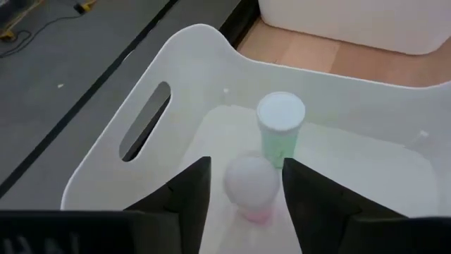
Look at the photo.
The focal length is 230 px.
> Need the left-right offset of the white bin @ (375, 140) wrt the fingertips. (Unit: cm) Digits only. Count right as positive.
10.2
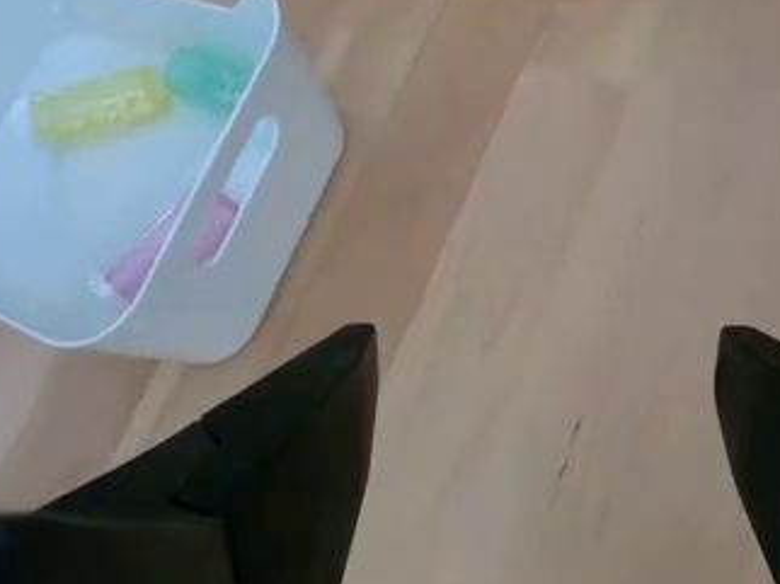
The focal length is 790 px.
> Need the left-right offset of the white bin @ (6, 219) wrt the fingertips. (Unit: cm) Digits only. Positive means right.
-22.5
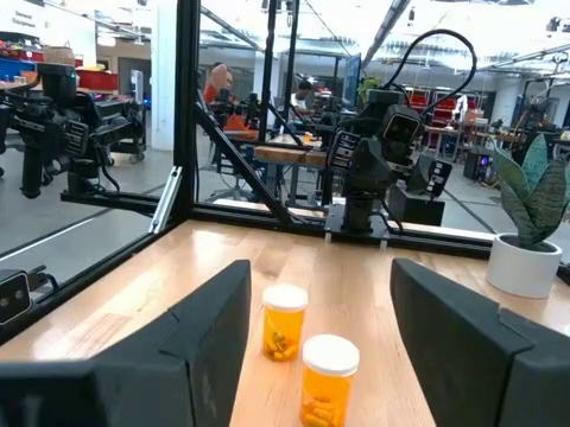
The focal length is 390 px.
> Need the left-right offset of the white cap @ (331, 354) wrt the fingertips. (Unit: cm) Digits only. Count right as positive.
2.1
